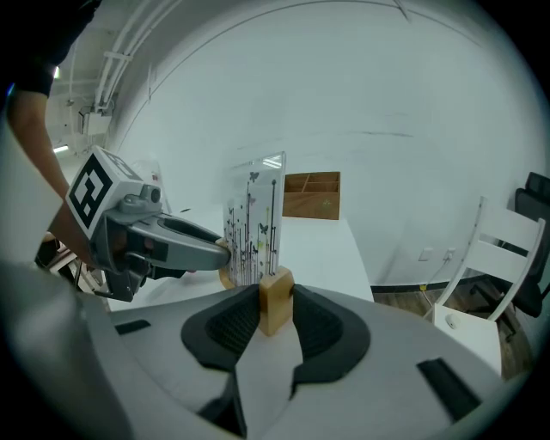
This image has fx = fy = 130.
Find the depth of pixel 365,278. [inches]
5.9 in
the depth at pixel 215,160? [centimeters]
83.7 cm
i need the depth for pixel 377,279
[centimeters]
75.7 cm
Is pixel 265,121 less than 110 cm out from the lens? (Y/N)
Y
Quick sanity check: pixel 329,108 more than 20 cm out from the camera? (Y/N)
Y
